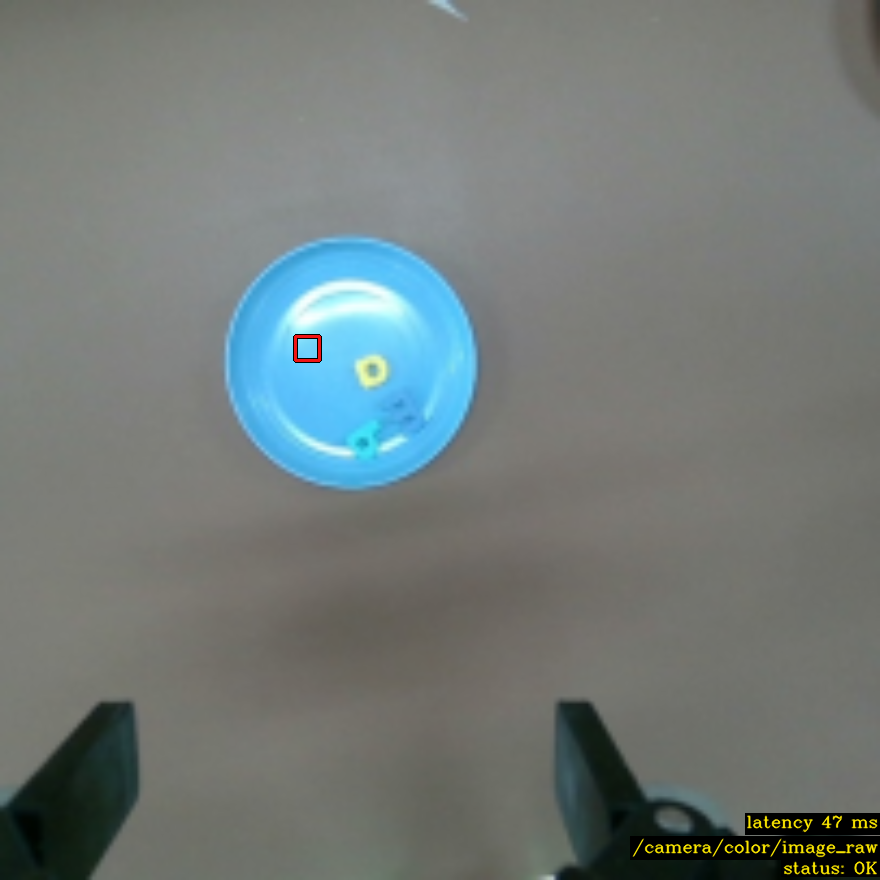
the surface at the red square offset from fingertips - left by 5.9 centimeters, up by 10.5 centimeters, forward by 42.0 centimeters
